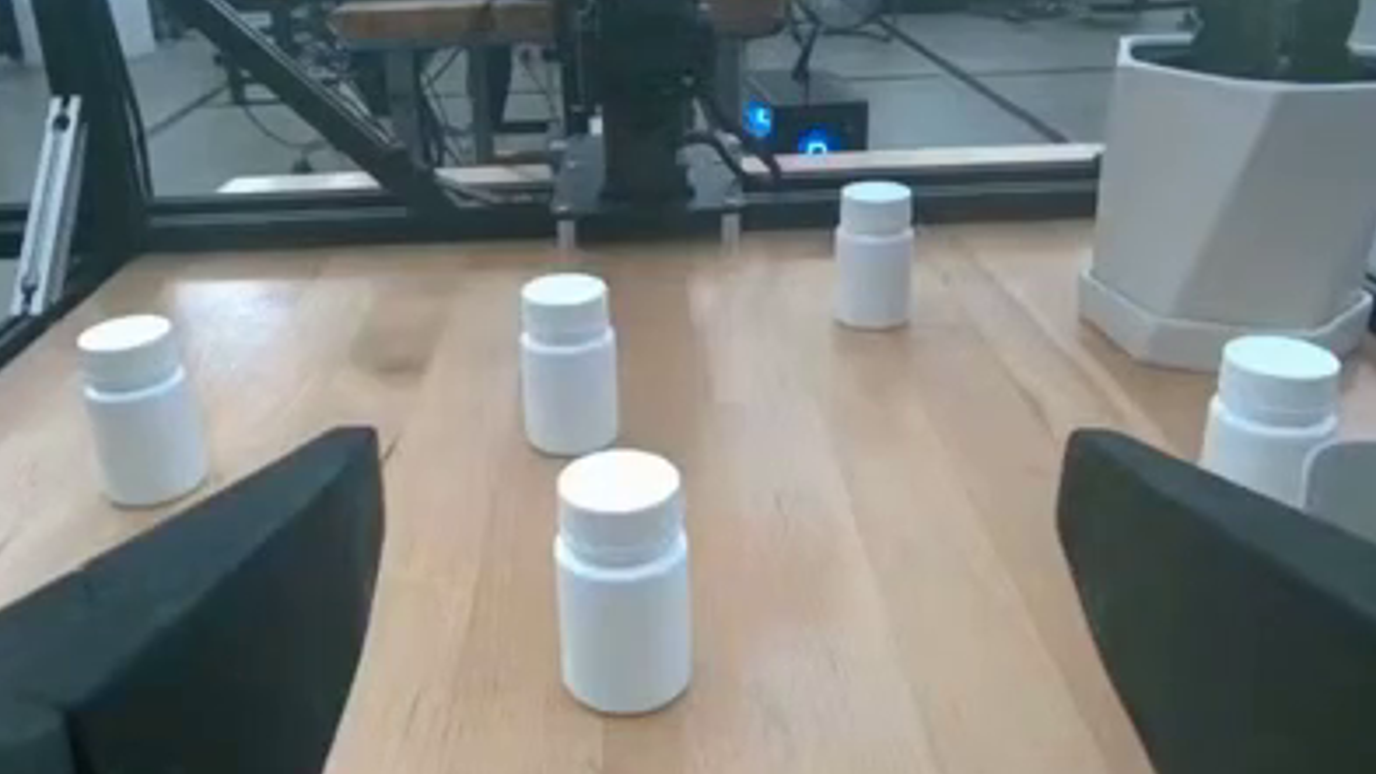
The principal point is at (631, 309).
Where is the bottle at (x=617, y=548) located with respect to the camera? Answer as x, y, z in centimetres, with axes x right, y down, z forward.
Answer:
-0.2, 6.9, 32.3
